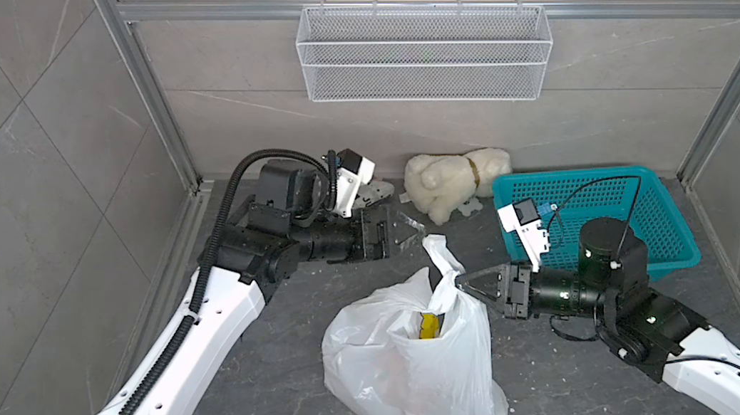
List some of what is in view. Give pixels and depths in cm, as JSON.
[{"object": "white wire mesh basket", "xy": [446, 61], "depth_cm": 95.7}]
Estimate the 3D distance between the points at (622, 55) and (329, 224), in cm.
72.7
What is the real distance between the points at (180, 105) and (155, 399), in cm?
84.5
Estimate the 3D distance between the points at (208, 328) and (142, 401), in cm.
7.8
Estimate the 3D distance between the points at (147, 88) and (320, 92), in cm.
36.5
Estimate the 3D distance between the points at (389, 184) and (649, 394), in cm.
66.4
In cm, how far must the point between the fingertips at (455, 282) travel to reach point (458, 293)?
1.6
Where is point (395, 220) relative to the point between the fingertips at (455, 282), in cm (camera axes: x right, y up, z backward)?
-7.8, 8.2, 3.1
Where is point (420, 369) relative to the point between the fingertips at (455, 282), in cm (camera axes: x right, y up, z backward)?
-4.6, -12.1, -2.8
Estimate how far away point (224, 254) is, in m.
0.53
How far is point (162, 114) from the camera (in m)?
1.09
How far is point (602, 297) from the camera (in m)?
0.58
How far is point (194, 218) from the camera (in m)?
1.19
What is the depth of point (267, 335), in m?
0.97
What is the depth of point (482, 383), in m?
0.71
